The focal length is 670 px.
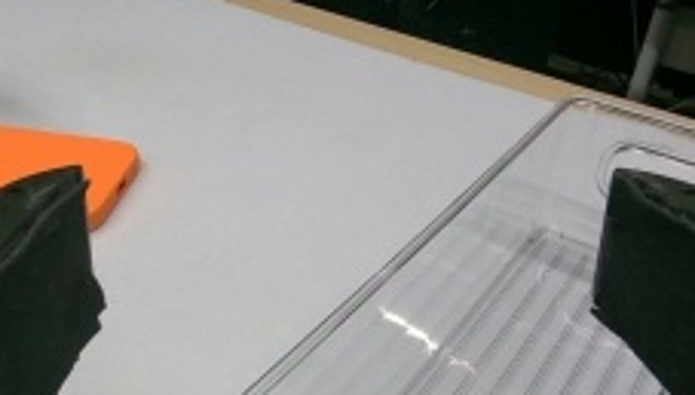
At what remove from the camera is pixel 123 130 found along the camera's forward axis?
393mm

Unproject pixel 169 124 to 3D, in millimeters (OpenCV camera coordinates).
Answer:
(-110, -46, 403)

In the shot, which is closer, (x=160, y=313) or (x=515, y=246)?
(x=160, y=313)

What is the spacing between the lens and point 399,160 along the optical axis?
38.9cm

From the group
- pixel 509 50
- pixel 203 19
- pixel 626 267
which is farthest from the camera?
pixel 509 50

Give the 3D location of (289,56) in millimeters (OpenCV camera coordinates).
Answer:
(-45, -109, 506)

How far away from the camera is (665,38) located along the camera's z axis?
1610mm

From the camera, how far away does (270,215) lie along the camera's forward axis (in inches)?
13.17

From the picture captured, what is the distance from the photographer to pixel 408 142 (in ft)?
1.34

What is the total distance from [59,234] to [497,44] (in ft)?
6.54

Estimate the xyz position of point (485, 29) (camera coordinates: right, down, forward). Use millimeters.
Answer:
(411, -510, 2025)

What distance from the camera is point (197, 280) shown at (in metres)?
0.29

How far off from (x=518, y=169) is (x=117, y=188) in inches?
7.57

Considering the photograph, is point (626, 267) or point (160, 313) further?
point (160, 313)

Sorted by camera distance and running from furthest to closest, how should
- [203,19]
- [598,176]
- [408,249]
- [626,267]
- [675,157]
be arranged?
1. [203,19]
2. [598,176]
3. [675,157]
4. [408,249]
5. [626,267]

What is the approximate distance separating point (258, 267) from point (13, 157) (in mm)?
150

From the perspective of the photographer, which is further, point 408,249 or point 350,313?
point 408,249

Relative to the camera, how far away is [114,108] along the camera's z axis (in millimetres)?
414

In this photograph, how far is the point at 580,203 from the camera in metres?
0.34

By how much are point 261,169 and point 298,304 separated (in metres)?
0.11

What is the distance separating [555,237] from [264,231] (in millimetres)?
143

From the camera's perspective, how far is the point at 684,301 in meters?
0.09

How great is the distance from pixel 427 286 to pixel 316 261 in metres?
0.09
